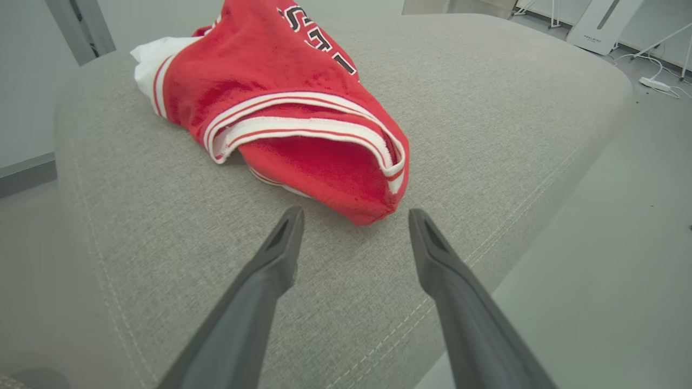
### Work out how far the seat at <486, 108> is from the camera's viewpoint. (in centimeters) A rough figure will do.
31 cm

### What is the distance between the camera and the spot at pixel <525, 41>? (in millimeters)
526 mm

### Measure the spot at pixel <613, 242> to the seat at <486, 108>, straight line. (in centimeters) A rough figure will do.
61 cm

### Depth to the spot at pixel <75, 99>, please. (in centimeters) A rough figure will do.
27 cm

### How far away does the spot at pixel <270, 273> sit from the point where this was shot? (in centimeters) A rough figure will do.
8 cm

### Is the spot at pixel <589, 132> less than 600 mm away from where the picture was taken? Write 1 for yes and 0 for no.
1

